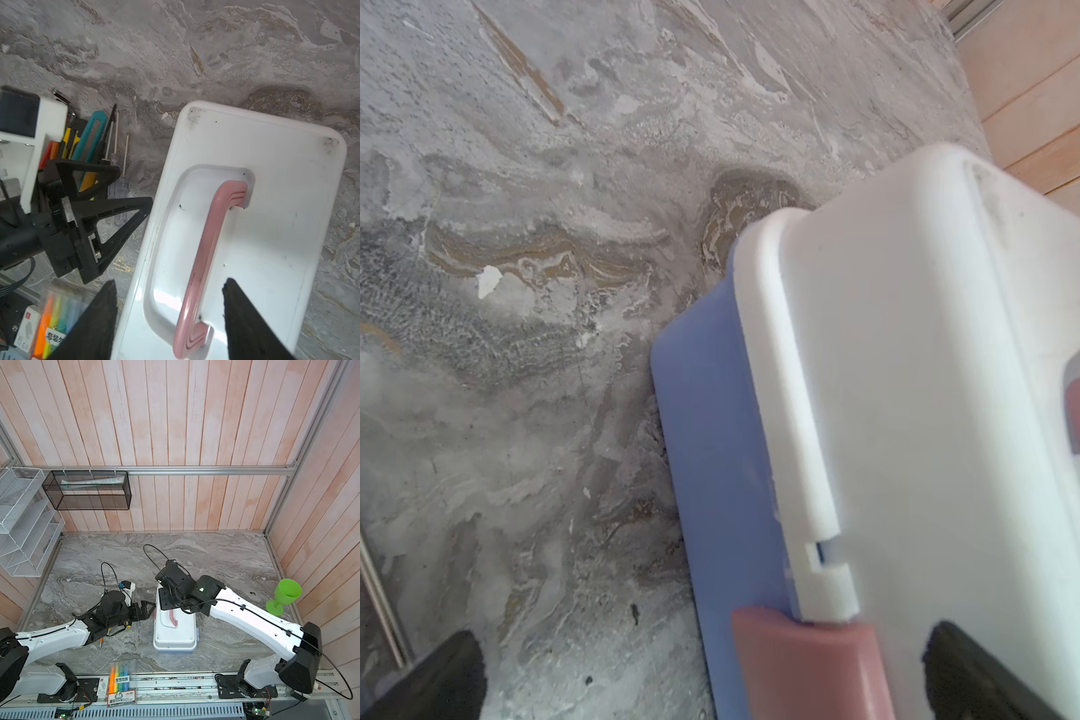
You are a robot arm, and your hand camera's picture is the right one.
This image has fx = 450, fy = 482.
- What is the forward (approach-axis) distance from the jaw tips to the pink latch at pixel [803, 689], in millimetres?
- The pink latch at pixel [803, 689]: 9 mm.
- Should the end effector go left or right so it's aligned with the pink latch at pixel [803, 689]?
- It's right for the pink latch at pixel [803, 689].
